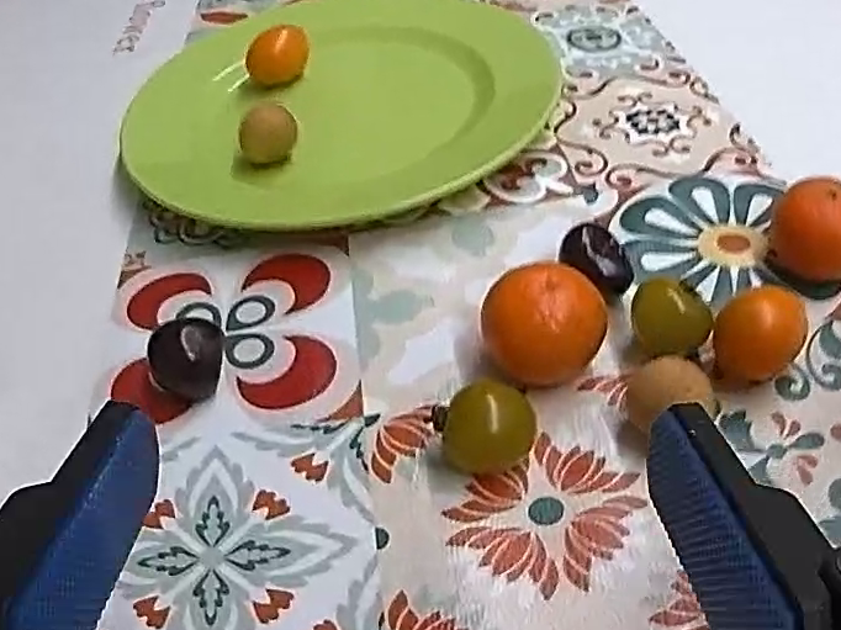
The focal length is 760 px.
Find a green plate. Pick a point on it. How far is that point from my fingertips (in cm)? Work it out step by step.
Where the fingertips would meet: pixel (400, 409), depth ≈ 13.1 cm
Green plate: pixel (421, 94), depth ≈ 38.2 cm
Forward = object depth − fingertip depth = 38.2 − 13.1 = 25.1 cm
Right of the fingertips ≈ 1.0 cm
Down from the fingertips ≈ -9.4 cm
Total distance = √(forward² + right² + down²) = √(25.1² + 1.0² + (-9.4)²) = 26.8 cm
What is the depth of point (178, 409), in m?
0.249
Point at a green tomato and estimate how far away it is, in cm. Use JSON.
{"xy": [667, 317], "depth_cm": 22.9}
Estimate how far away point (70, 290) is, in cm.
30.4
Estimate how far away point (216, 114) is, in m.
0.388
